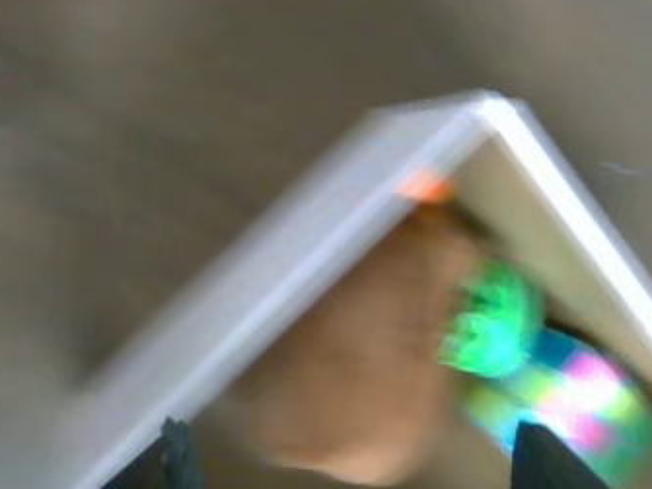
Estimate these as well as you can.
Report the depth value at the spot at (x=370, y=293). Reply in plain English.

It's about 21.3cm away.

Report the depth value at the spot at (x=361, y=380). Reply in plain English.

It's about 20.7cm away.

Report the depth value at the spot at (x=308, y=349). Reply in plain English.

It's about 21.3cm away.

